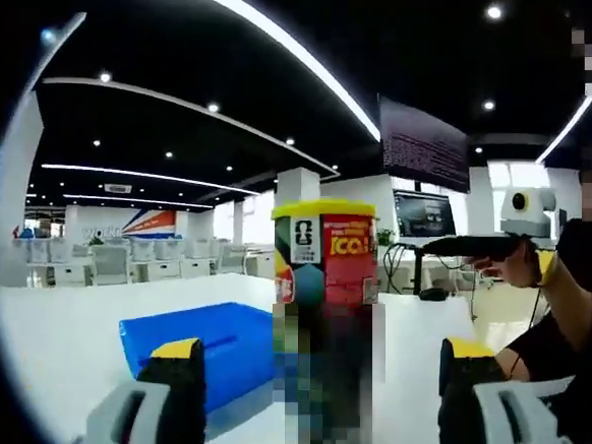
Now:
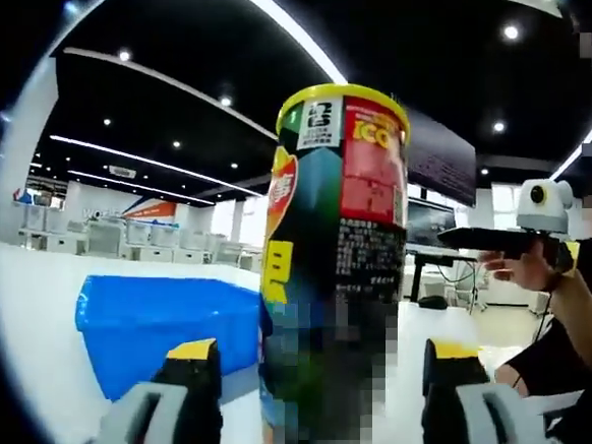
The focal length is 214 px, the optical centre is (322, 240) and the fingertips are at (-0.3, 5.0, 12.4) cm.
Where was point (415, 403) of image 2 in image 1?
[414, 390]
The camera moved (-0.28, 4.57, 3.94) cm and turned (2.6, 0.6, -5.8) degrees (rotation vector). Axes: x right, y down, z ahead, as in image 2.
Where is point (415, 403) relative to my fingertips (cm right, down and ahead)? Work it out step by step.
Same point in image 1: (414, 390)
Lens distortion: too large to triangulate
Depth by eye: about 14.4 cm
Right of the camera: about 8.9 cm
Down from the camera: about 15.6 cm
From the fingertips = (right, down, depth) - fingertips = (8.9, 15.6, 14.4) - (-0.3, 5.0, 12.4) = (9.2, 10.6, 2.0) cm
If I closed now, would that point be between the fingertips? no
